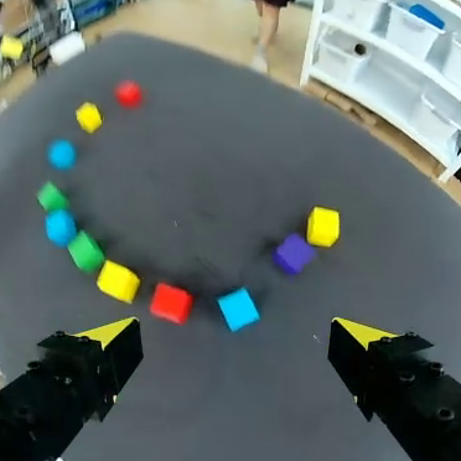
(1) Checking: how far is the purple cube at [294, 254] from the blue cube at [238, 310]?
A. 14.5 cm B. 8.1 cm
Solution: B.
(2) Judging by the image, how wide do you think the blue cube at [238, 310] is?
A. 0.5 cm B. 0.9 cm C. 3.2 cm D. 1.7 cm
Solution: C.
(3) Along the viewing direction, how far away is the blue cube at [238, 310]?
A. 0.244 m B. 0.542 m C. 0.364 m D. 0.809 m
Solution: A.
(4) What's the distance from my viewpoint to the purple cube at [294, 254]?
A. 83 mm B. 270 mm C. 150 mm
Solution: B.
